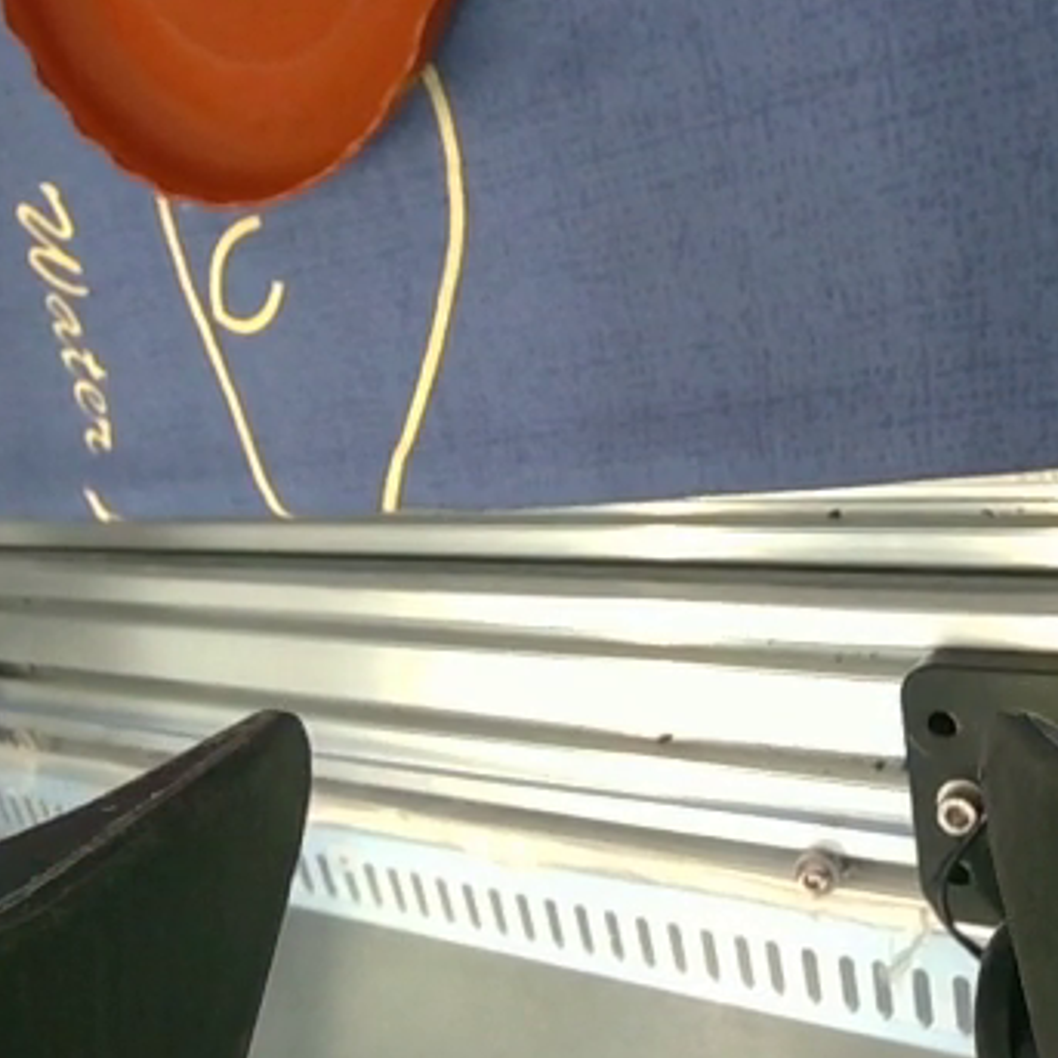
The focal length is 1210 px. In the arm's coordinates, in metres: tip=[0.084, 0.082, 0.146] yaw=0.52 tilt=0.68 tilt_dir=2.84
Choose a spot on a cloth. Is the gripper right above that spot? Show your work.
Cloth: at (852, 140)
Where the gripper would land: (954, 436)
Offset right in the picture: about -0.027 m
Offset up in the picture: about 0.059 m
Picture right, in the arm's axes = (cos(yaw), sin(yaw)) = (cos(0.52), sin(0.52)) = (0.868, 0.497)
Picture up, in the arm's axes = (-sin(yaw), cos(yaw)) = (-0.497, 0.868)
Move = offset right * picture right + offset up * picture up = -0.027 * (0.868, 0.497) + 0.059 * (-0.497, 0.868) = (-0.053, 0.038) m
Goal = tip + move = (0.084, 0.082) + (-0.053, 0.038) = (0.031, 0.120) m
Distance to move = sqrt((-0.053)^2 + 0.038^2) = 0.065 m
Lined up (within 0.02 m)? 0.065 >= 0.02, so no
